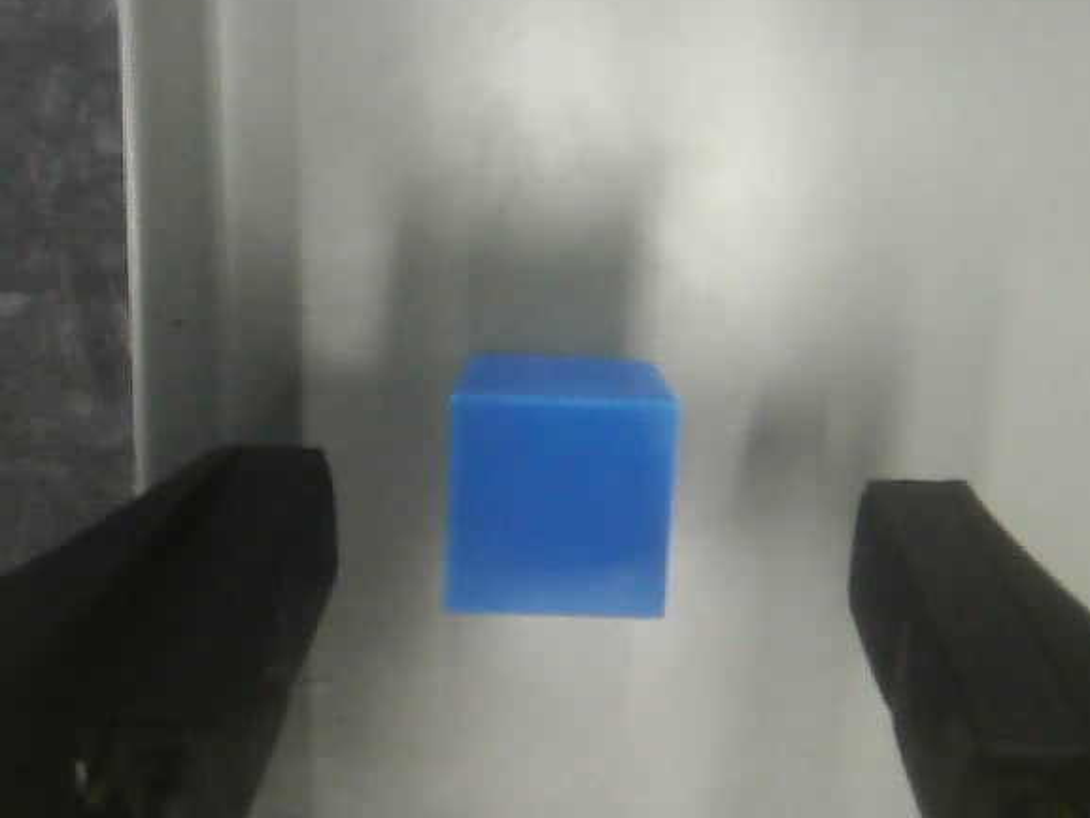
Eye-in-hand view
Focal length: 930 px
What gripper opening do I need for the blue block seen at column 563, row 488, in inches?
The blue block seen at column 563, row 488 has a width of 1.3 in.
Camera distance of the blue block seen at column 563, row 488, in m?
The blue block seen at column 563, row 488 appears at a camera distance of 0.136 m.
